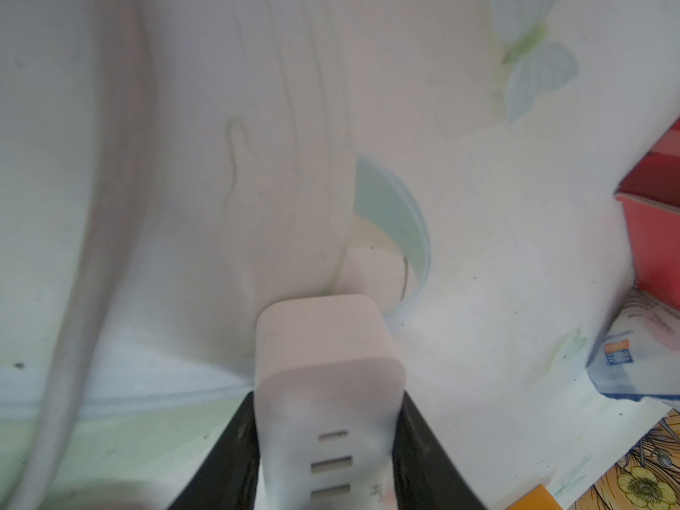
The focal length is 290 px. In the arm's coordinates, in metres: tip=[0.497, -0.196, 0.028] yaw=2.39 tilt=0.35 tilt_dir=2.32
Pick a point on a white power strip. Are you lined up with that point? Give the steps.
White power strip: at (321, 335)
Spot straight below the gripper: (328, 408)
Offset right in the image ≈ -0.002 m
Offset up in the image ≈ 0.035 m
Image right, in the arm's axes = (cos(yaw), sin(yaw)) = (cos(2.39), sin(2.39)) = (-0.731, 0.683)
Image up, in the arm's axes = (-sin(yaw), cos(yaw)) = (-0.683, -0.731)
Move = offset right × image right + offset up × image up = -0.002 × (-0.731, 0.683) + 0.035 × (-0.683, -0.731) = (-0.022, -0.027) m
Target = tip + move = (0.497, -0.196) + (-0.022, -0.027) = (0.475, -0.223) m
Length of the move = √((-0.022)² + (-0.027)²) = 0.035 m
Lined up (within 0.02 m)? 0.035 ≥ 0.02, so no
